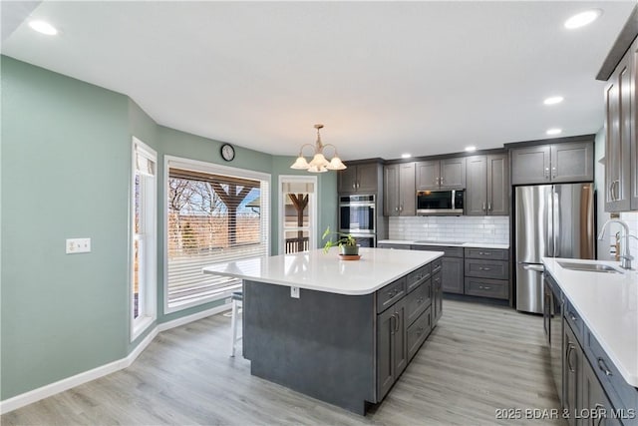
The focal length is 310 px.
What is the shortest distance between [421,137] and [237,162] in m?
2.65

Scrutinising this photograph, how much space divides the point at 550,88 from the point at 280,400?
326 centimetres

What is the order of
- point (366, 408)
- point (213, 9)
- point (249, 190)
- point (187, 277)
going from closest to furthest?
point (213, 9) < point (366, 408) < point (187, 277) < point (249, 190)

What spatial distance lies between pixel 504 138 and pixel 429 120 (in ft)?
5.01

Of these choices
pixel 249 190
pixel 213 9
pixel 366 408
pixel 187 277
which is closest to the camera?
pixel 213 9

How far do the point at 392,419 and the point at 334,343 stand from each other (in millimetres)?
595

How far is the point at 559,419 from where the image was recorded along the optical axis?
204 centimetres

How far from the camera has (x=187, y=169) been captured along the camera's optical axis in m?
3.94

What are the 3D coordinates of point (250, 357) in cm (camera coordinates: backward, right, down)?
(-257, -57, 121)

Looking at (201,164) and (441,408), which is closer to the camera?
(441,408)

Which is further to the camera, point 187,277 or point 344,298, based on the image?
point 187,277

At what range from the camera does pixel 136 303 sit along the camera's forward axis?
332 cm

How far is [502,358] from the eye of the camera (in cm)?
292

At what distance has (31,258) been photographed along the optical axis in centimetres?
221

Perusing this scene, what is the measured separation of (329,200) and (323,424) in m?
4.13

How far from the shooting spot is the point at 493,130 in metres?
3.78

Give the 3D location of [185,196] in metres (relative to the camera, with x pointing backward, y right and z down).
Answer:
(-3.97, -1.72, -0.22)

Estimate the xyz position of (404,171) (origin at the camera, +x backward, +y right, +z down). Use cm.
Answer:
(-557, 154, -76)

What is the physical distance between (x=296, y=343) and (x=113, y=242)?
1799 millimetres

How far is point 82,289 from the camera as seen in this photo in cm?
247

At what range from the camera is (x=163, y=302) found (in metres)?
3.65

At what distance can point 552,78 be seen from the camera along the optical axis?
7.73 feet

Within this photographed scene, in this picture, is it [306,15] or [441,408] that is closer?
[306,15]
